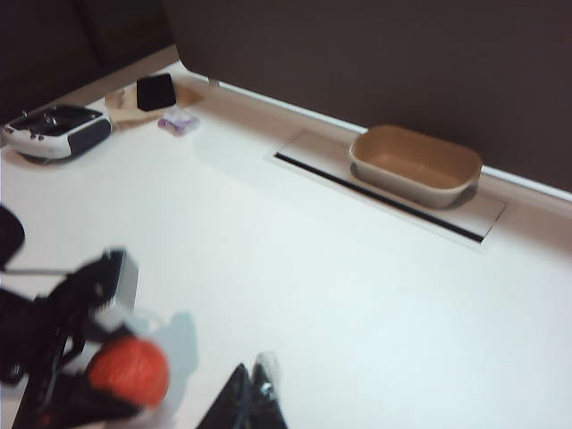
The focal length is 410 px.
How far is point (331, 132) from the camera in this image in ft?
2.506

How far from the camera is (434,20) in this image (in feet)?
1.707

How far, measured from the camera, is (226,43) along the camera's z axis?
82.8cm

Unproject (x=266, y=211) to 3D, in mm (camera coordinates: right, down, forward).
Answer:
(-37, -3, 623)

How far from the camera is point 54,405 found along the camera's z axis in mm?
286

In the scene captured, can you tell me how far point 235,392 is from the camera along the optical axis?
0.281 ft

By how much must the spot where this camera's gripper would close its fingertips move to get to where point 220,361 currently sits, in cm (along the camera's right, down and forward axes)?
(-6.9, 12.7, 35.5)

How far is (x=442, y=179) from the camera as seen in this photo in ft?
2.038

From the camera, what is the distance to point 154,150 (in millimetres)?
787

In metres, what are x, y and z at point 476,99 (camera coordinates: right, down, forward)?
(0.250, -0.153, 0.551)

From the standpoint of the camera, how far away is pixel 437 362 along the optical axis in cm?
42.3

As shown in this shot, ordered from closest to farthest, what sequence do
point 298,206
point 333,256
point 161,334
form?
point 161,334 < point 333,256 < point 298,206

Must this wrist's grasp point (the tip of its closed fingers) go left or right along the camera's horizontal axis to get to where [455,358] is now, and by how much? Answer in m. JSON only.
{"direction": "right", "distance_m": 0.180}

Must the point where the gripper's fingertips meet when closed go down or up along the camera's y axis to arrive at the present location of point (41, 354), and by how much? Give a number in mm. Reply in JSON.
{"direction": "down", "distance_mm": 70}

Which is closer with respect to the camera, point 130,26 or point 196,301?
point 196,301

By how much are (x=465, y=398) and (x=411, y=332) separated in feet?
0.264

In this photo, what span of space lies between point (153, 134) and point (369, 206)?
48.1cm

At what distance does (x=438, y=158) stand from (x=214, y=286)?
1.266 feet

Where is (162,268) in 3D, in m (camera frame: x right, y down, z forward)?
(-0.177, 0.076, 0.561)

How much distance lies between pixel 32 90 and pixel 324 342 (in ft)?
9.805

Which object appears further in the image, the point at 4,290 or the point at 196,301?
the point at 196,301

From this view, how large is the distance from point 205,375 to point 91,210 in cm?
37.6

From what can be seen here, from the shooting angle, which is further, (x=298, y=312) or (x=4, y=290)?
(x=298, y=312)

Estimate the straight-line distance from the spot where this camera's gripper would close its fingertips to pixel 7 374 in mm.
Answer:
304

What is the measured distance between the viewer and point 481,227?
55.2cm

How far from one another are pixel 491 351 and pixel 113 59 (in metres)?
3.303

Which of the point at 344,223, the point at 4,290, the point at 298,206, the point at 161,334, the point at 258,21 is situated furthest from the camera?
the point at 258,21
